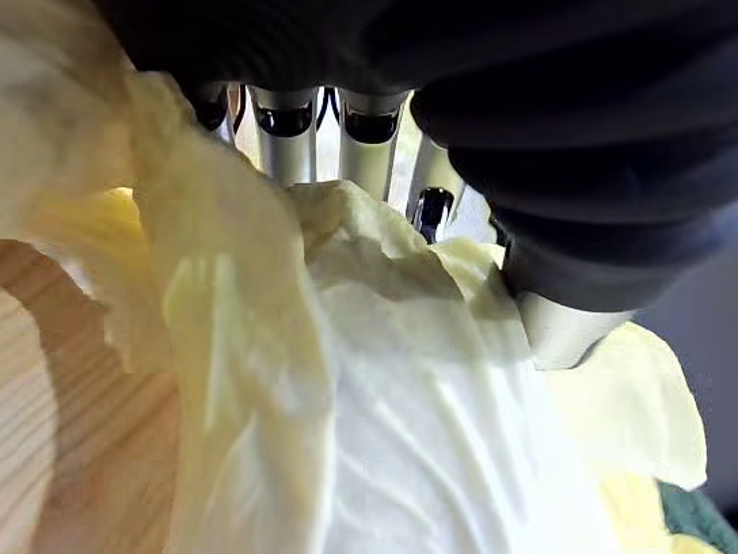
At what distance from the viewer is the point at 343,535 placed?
85 millimetres

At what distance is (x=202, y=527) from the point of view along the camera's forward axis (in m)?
0.098

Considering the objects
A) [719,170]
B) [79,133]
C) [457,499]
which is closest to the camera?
[719,170]

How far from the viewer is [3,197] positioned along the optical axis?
0.138m

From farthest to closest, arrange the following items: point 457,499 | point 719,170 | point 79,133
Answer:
point 79,133 → point 457,499 → point 719,170

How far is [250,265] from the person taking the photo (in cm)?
10.3

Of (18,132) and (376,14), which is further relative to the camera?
(18,132)

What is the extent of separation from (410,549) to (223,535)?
41 millimetres

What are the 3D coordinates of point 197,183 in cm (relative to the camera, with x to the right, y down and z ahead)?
(-4.4, -2.4, 10.8)

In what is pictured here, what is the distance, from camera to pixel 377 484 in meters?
0.091

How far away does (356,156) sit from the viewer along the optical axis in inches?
5.46

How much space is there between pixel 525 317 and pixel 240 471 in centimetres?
7.2

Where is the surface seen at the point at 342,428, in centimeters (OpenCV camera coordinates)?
(-0.6, 3.4, 9.3)

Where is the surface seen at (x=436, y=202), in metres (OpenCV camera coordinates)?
(0.023, -0.025, 0.140)

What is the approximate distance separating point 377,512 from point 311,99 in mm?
118

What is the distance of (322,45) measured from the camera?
83 mm

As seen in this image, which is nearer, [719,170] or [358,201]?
[719,170]

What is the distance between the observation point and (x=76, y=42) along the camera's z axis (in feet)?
0.345

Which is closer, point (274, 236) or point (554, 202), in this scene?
point (554, 202)

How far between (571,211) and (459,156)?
0.081ft

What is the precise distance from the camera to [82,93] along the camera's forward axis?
0.123 metres

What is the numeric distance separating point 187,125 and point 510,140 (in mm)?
82

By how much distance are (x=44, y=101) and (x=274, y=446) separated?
0.113 m
